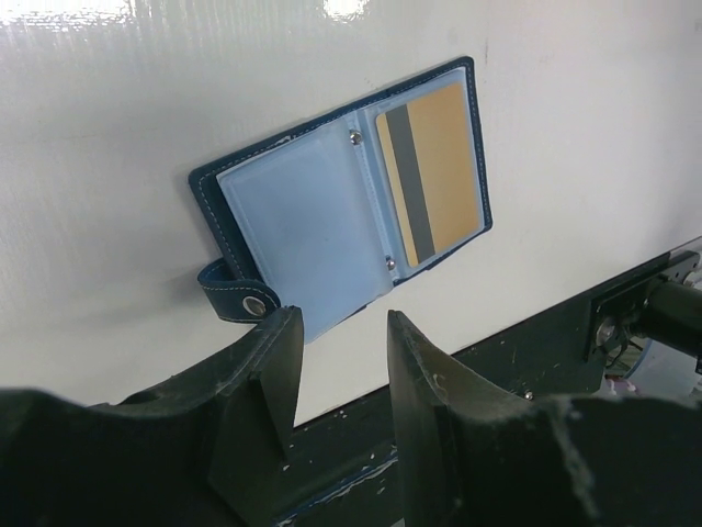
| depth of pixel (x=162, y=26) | 14.9 centimeters |
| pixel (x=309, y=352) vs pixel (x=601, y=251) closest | pixel (x=309, y=352) |
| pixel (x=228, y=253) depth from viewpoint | 18.3 centimeters |
